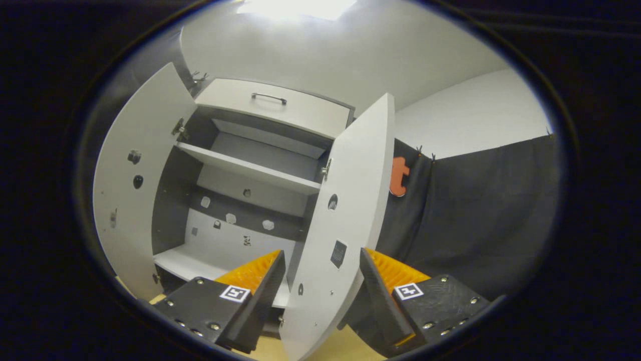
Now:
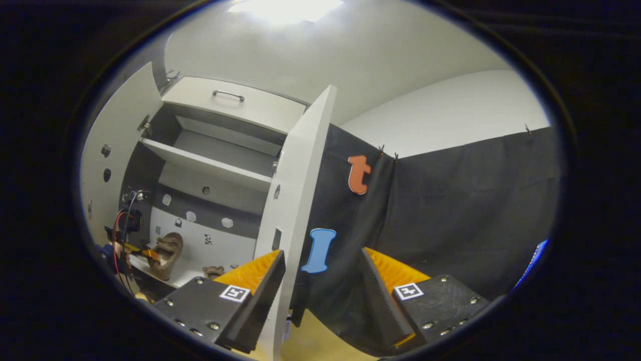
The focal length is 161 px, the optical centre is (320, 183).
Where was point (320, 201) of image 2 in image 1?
hidden
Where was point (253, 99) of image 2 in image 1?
[295, 102]
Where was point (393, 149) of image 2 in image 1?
[429, 150]
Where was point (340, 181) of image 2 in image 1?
hidden
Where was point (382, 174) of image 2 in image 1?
[420, 176]
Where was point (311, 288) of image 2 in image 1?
hidden
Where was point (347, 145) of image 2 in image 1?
hidden
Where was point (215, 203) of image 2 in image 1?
[257, 206]
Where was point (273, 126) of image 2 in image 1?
[317, 130]
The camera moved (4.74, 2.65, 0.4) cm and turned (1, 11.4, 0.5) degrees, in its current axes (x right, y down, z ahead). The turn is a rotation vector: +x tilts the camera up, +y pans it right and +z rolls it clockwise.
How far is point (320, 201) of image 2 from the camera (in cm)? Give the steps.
In image 1: hidden, so can't triangulate
Depth by eye ≈ 84.5 cm
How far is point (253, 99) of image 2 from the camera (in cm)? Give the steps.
In image 1: (295, 102)
Lens distortion: too large to triangulate
Depth by eye ≈ 43.0 cm
